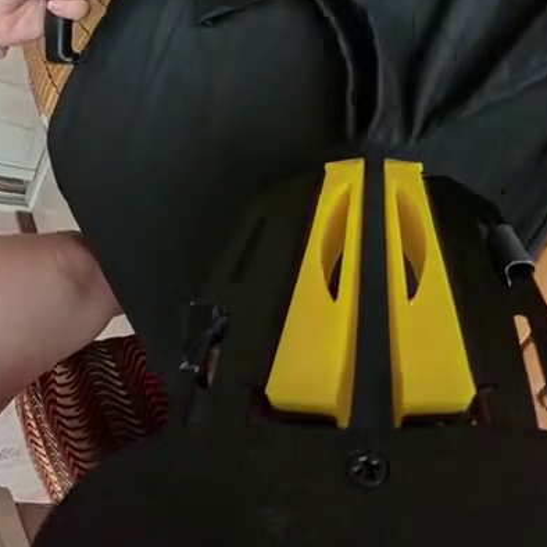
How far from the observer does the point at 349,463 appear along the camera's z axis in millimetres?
53

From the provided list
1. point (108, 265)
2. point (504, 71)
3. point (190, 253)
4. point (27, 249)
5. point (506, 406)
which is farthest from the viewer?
point (27, 249)

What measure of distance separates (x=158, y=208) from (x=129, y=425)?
0.992ft

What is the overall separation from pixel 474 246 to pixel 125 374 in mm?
507

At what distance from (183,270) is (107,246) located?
10.7 cm

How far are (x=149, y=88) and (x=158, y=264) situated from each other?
0.141m

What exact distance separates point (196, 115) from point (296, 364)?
0.778ft

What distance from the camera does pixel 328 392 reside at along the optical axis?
0.220 feet

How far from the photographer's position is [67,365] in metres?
0.456

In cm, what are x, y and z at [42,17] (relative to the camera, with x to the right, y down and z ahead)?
(-17.8, -16.2, 22.0)

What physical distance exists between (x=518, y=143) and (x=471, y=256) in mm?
108

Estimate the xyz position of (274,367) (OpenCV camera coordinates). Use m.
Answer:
(0.000, 0.017, 0.072)

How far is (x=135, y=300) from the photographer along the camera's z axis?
1.078 feet

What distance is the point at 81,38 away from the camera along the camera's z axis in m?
0.388

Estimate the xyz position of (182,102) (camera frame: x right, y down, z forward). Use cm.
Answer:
(-7.2, -12.1, 27.2)

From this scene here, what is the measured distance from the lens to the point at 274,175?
0.228m

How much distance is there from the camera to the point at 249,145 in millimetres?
237

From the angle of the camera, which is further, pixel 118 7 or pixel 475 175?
pixel 118 7

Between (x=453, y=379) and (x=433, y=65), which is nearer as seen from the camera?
(x=453, y=379)

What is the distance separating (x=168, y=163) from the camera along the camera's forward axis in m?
0.284

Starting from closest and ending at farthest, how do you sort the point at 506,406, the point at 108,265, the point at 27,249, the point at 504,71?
1. the point at 506,406
2. the point at 504,71
3. the point at 108,265
4. the point at 27,249

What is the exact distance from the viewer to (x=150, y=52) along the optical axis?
29.3cm

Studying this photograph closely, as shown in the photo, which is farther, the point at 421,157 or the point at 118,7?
the point at 118,7
